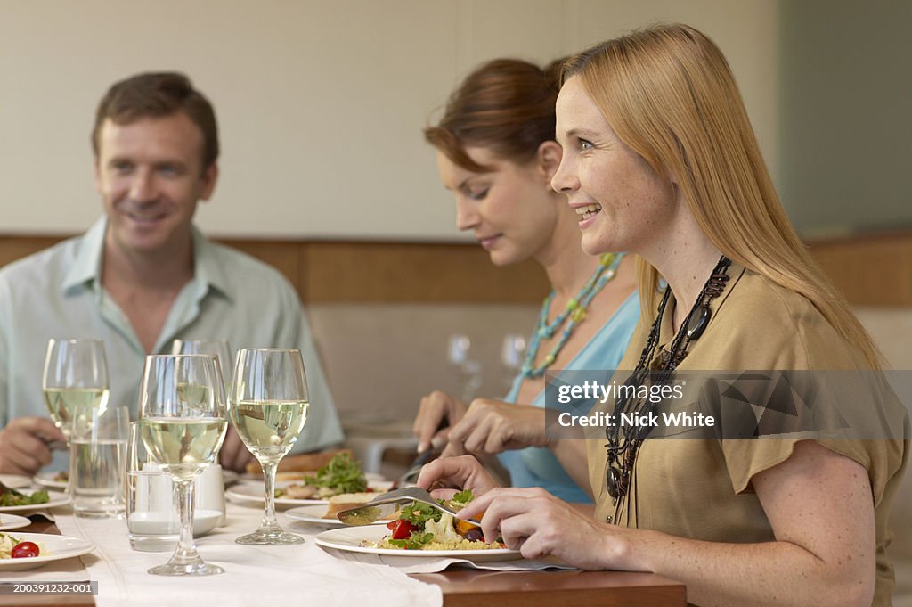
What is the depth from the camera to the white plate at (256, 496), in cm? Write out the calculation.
Edges: (225, 492), (327, 501)
True size across the view ≈ 12.2 cm
Size in the image = √((327 − 225)² + (501 − 492)²) = 102 px
Focal length ≈ 2140 px
Distance = focal length × true size / size in the image = 2140 × 12.2 / 102 = 256.0 cm
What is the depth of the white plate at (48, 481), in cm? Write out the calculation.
Edges: (33, 483), (68, 481)
True size across the view ≈ 4.4 cm
Size in the image = √((68 − 33)² + (483 − 481)²) = 35 px
Distance = focal length × true size / size in the image = 2140 × 4.4 / 35 = 269.0 cm
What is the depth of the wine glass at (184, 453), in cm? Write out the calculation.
Edges: (183, 354), (183, 575)
True size across the view ≈ 20.9 cm
Size in the image = 575 − 354 = 221 px
Distance = focal length × true size / size in the image = 2140 × 20.9 / 221 = 202.4 cm
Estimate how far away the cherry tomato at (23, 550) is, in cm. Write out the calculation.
Edges: (10, 551), (40, 550)
True size across the view ≈ 2.9 cm
Size in the image = √((40 − 10)² + (551 − 550)²) = 30 px
Distance = focal length × true size / size in the image = 2140 × 2.9 / 30 = 206.9 cm
